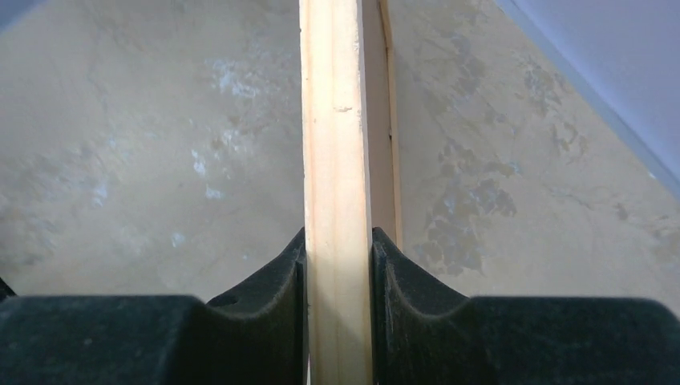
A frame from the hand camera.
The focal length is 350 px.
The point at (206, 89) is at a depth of 44.1 cm.
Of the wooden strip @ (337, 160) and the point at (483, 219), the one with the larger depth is the point at (483, 219).
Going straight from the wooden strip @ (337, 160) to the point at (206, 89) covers 39.0 cm.
